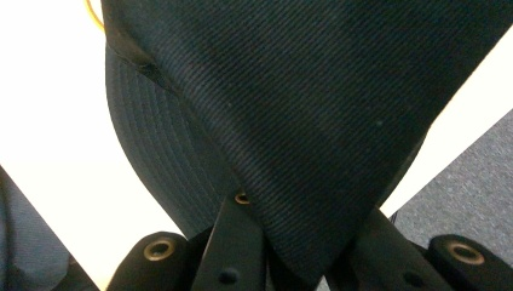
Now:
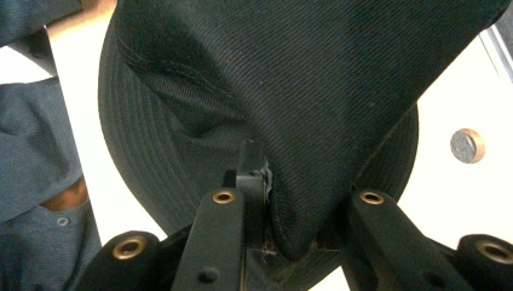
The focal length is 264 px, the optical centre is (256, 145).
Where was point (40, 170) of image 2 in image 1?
out of view
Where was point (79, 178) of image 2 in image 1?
out of view
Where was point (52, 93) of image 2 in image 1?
out of view
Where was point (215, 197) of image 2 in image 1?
on the gripper
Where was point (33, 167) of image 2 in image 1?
out of view
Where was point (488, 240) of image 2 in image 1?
on the gripper
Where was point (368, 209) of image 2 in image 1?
on the gripper
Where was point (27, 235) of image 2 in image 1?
out of view
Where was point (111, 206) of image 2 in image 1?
[11, 138]
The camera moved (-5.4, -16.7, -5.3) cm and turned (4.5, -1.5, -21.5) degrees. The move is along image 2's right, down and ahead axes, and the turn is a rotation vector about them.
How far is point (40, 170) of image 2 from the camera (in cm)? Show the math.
Same point in image 1: out of view, so can't triangulate
Estimated depth ≈ 36.4 cm
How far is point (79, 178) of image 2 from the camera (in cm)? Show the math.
Same point in image 1: out of view, so can't triangulate
Estimated depth ≈ 38.7 cm
